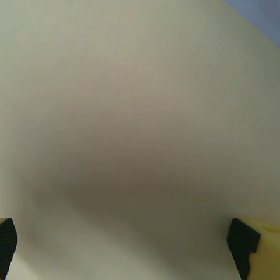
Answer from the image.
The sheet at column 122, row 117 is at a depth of 3.6 inches.
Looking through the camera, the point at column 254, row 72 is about 3.4 inches away.
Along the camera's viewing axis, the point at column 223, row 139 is 3.6 inches out.
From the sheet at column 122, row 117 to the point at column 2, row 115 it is 2.0 inches.
